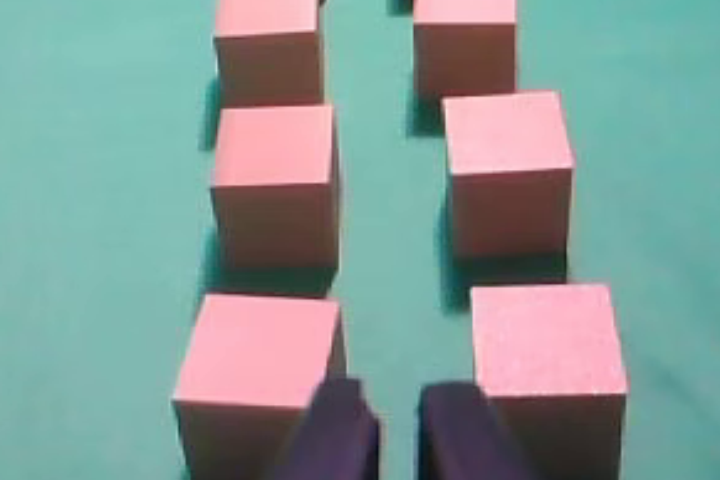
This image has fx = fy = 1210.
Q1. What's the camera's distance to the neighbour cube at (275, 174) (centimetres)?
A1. 30.0 cm.

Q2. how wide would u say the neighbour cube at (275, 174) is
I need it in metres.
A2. 0.031 m.

